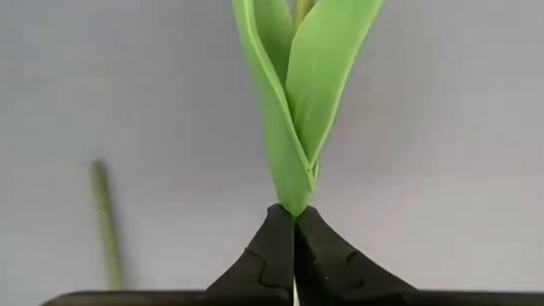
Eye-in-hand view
Using depth, how far is the surface at 466,197 from the surface at 358,146? In inches, please. Format: JSON -> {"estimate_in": 2.4}
Using depth, how far is the surface at 450,300 from the surface at 436,272? In inches, please. Format: JSON -> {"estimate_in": 6.0}
Using depth, how far is the surface at 407,110 from the surface at 6,181? In inches, please. Format: JSON -> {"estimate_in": 6.5}
From where this photo was taken, how far away is the surface at 407,110? In inches, please. Format: JSON -> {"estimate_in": 5.6}
Please report the distance between the lens and the surface at 358,146. In inches, please. Format: JSON -> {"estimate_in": 5.7}
Which is farther away in this picture, the surface at 450,300 or the surface at 436,272? Format: JSON -> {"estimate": "surface at 436,272"}
